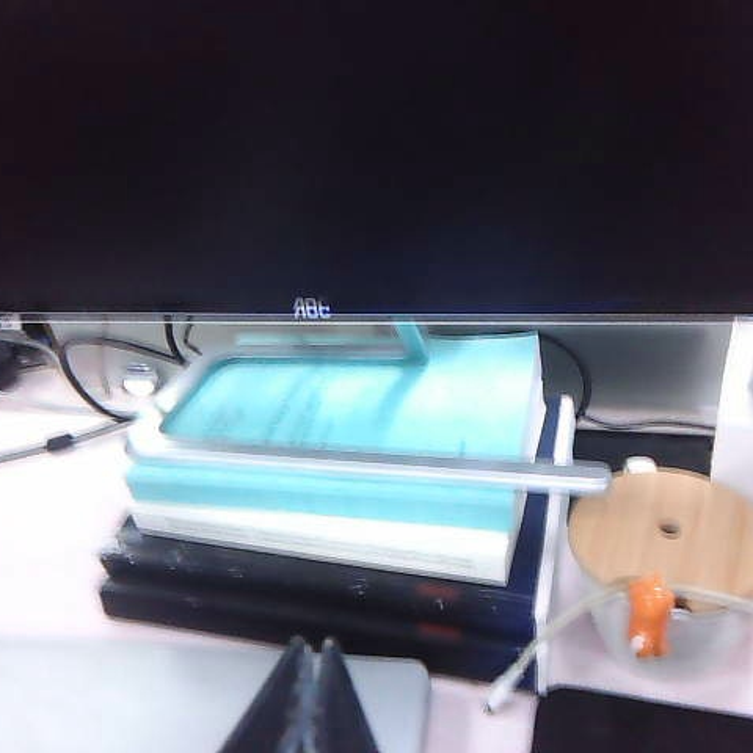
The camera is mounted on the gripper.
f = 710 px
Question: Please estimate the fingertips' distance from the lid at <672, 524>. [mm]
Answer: ~339 mm

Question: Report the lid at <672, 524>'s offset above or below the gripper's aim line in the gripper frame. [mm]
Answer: 191 mm down

